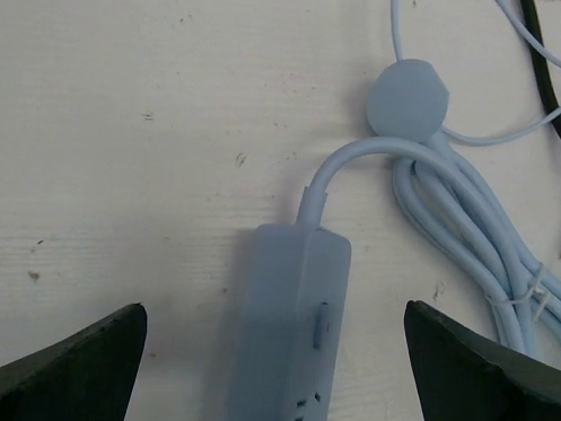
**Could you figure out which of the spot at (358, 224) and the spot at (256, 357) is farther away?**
spot at (358, 224)

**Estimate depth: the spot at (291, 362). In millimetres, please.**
159

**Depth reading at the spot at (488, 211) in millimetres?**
200

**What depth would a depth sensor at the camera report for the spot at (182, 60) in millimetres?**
202

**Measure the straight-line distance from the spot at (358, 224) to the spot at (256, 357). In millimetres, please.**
85

